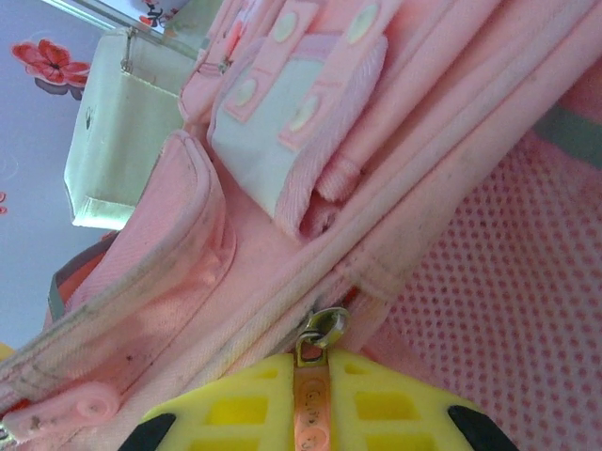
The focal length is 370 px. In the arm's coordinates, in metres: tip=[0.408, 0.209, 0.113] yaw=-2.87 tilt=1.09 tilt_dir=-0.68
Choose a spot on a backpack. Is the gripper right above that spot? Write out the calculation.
Backpack: pixel (352, 126)
Going straight down, the gripper lands at: (310, 369)
Error right in the picture ≈ 0.017 m
Error up in the picture ≈ 0.066 m
Picture right, in the arm's axes = (cos(yaw), sin(yaw)) = (cos(-2.87), sin(-2.87)) = (-0.963, -0.268)
Picture up, in the arm's axes = (-sin(yaw), cos(yaw)) = (0.268, -0.963)
Move = error right × picture right + error up × picture up = 0.017 × (-0.963, -0.268) + 0.066 × (0.268, -0.963) = (0.001, -0.068) m
Goal = tip + move = (0.408, 0.209) + (0.001, -0.068) = (0.409, 0.141) m
Distance to move = √(0.001² + (-0.068)²) = 0.068 m
Lined up (within 0.02 m)? 0.068 ≥ 0.02, so no
